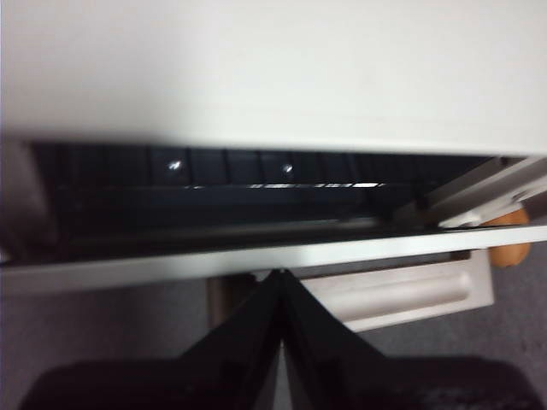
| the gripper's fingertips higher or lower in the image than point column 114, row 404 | higher |
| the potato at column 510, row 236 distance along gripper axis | 8.6 cm |
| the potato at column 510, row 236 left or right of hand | right |
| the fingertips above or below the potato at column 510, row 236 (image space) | below |
